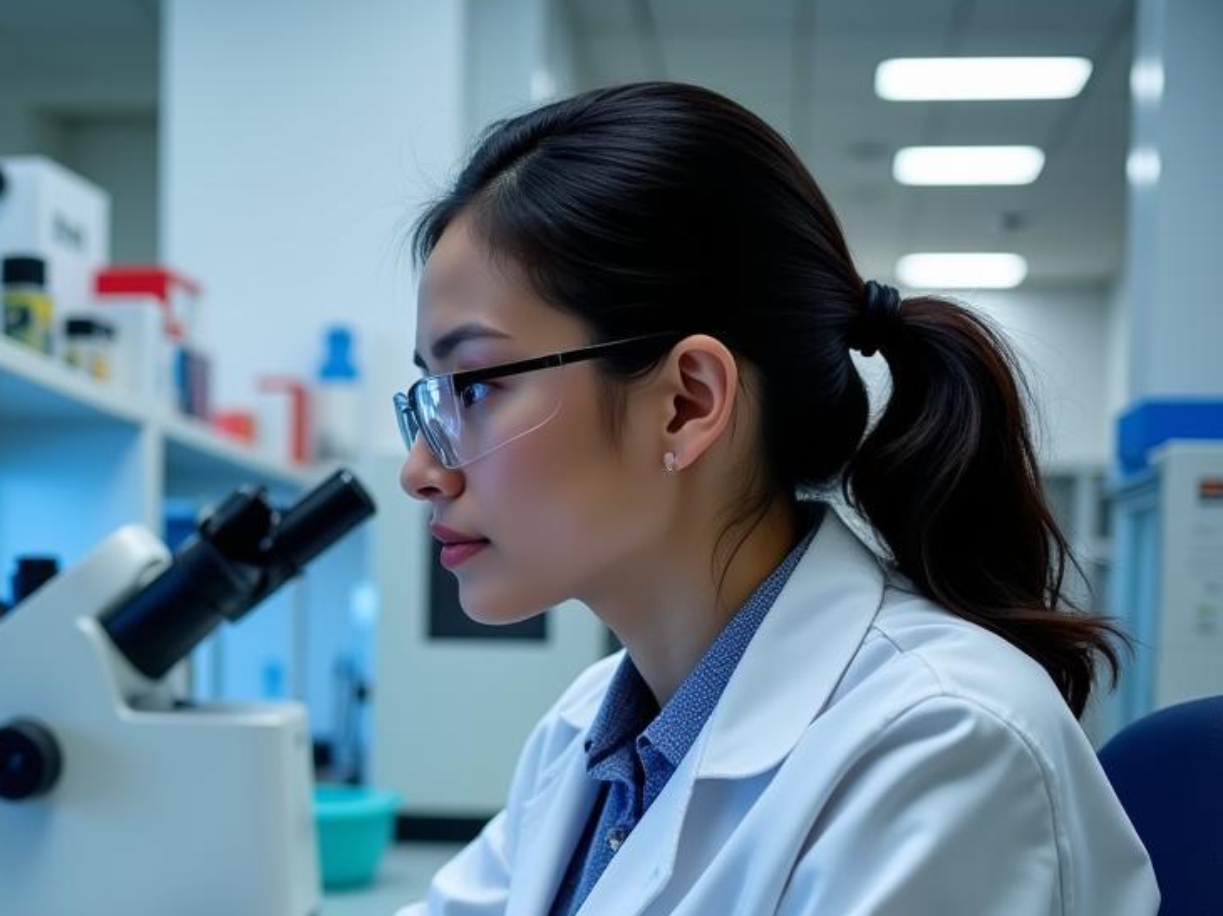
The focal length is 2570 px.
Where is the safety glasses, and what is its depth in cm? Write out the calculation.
Pixel: (491, 406)
Endpoints: (402, 436), (676, 334)
Size in the image = √((676 - 402)² + (436 - 334)²) = 292 px
Actual size ≈ 15.1 cm
Distance = focal length · actual size / size in the image = 2570 · 15.1 / 292 = 132.9 cm
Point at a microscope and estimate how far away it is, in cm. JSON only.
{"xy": [138, 752], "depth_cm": 194.1}
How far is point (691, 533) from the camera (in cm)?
134.2
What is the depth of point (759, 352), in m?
1.318
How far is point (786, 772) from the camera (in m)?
1.206
